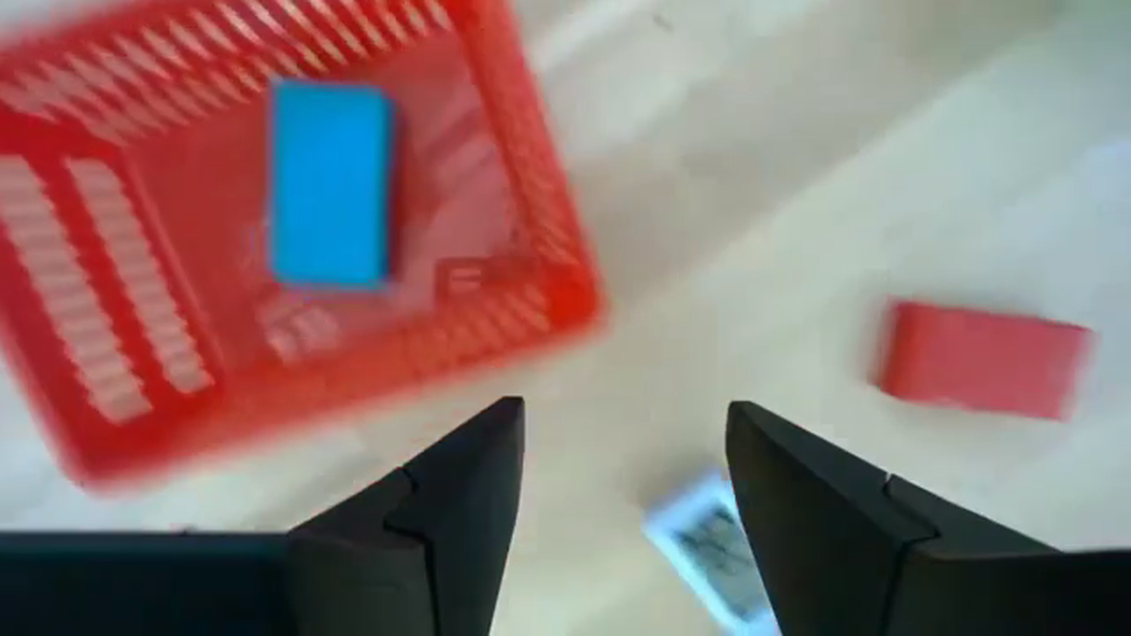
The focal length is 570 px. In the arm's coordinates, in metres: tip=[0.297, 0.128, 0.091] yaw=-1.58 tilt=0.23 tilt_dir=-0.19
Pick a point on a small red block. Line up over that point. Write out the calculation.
Small red block: at (979, 361)
Where the gripper would land: (588, 341)
Offset right in the picture ≈ 0.136 m
Offset up in the picture ≈ -0.007 m
Picture right, in the arm's axes = (cos(yaw), sin(yaw)) = (cos(-1.58), sin(-1.58)) = (-0.009, -1.000)
Picture up, in the arm's axes = (-sin(yaw), cos(yaw)) = (1.000, -0.009)
Move = offset right × picture right + offset up × picture up = 0.136 × (-0.009, -1.000) + (-0.007) × (1.000, -0.009) = (-0.008, -0.136) m
Target = tip + move = (0.297, 0.128) + (-0.008, -0.136) = (0.289, -0.008) m
Distance to move = √((-0.008)² + (-0.136)²) = 0.136 m
Lined up to begin with (within 0.02 m)? 0.136 ≥ 0.02, so no
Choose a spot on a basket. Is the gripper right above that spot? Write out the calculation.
Basket: at (179, 359)
Where the gripper would land: (588, 341)
Offset right in the picture ≈ -0.136 m
Offset up in the picture ≈ -0.002 m
Picture right, in the arm's axes = (cos(yaw), sin(yaw)) = (cos(-1.58), sin(-1.58)) = (-0.009, -1.000)
Picture up, in the arm's axes = (-sin(yaw), cos(yaw)) = (1.000, -0.009)
Move = offset right × picture right + offset up × picture up = -0.136 × (-0.009, -1.000) + (-0.002) × (1.000, -0.009) = (-0.001, 0.136) m
Target = tip + move = (0.297, 0.128) + (-0.001, 0.136) = (0.296, 0.264) m
Distance to move = √((-0.001)² + 0.136²) = 0.136 m
Lined up (within 0.02 m)? 0.136 ≥ 0.02, so no
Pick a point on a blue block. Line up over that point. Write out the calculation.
Blue block: at (331, 117)
Where the gripper would land: (588, 341)
Offset right in the picture ≈ -0.080 m
Offset up in the picture ≈ 0.074 m
Picture right, in the arm's axes = (cos(yaw), sin(yaw)) = (cos(-1.58), sin(-1.58)) = (-0.009, -1.000)
Picture up, in the arm's axes = (-sin(yaw), cos(yaw)) = (1.000, -0.009)
Move = offset right × picture right + offset up × picture up = -0.080 × (-0.009, -1.000) + 0.074 × (1.000, -0.009) = (0.075, 0.079) m
Target = tip + move = (0.297, 0.128) + (0.075, 0.079) = (0.372, 0.207) m
Distance to move = √(0.075² + 0.079²) = 0.109 m
Lined up to begin with (within 0.02 m)? 0.109 ≥ 0.02, so no
